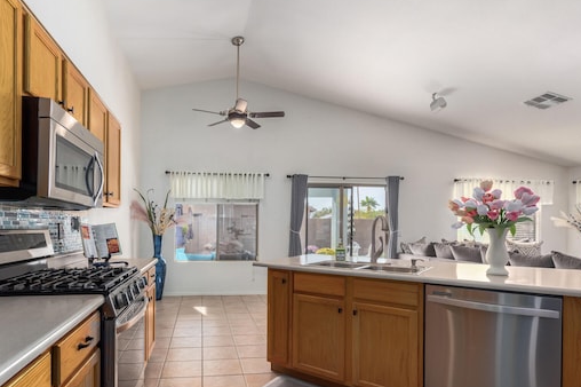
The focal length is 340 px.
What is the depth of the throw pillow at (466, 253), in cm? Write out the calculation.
Edge pixels: (451, 251), (481, 254)
True size ≈ 36.0 cm
Size in pixels = √((481 − 451)² + (254 − 251)²) = 30 px
Distance from the camera = focal length × true size ÷ size in pixels = 340 × 36.0 ÷ 30 = 408.0 cm
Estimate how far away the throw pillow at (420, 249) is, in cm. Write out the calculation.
Edge pixels: (409, 249), (434, 249)
True size ≈ 34.1 cm
Size in pixels = 434 − 409 = 25 px
Distance from the camera = focal length × true size ÷ size in pixels = 340 × 34.1 ÷ 25 = 463.8 cm
